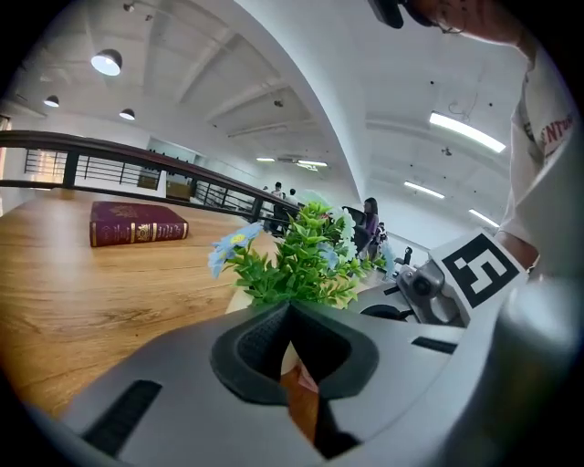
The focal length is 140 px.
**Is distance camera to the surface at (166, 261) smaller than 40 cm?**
yes

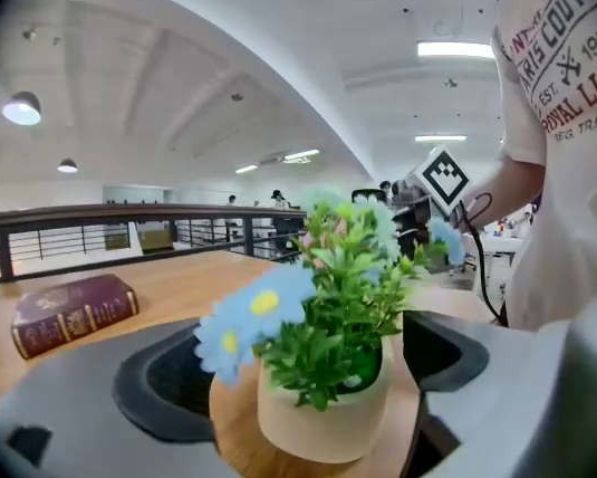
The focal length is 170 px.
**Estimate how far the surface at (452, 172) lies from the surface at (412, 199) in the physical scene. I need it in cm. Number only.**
6.2

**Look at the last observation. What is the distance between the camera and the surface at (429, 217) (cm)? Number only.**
16.1

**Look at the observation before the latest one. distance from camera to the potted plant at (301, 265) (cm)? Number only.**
11.6

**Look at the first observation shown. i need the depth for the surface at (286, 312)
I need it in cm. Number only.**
9.4

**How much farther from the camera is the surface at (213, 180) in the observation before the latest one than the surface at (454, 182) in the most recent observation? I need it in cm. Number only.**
59.9

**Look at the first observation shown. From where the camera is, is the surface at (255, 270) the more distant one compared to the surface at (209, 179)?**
no

